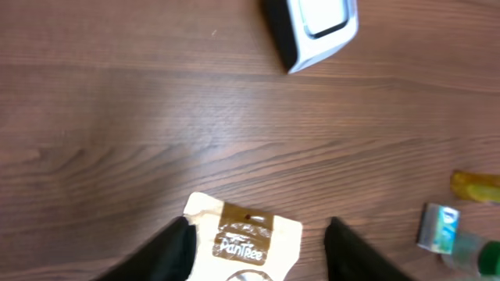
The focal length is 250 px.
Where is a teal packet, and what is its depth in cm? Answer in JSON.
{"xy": [440, 215], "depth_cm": 41.6}
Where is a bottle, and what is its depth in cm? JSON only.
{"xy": [476, 187], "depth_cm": 43.0}
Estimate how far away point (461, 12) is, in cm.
47.3
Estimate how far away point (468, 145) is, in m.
0.479
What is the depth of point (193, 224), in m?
0.298
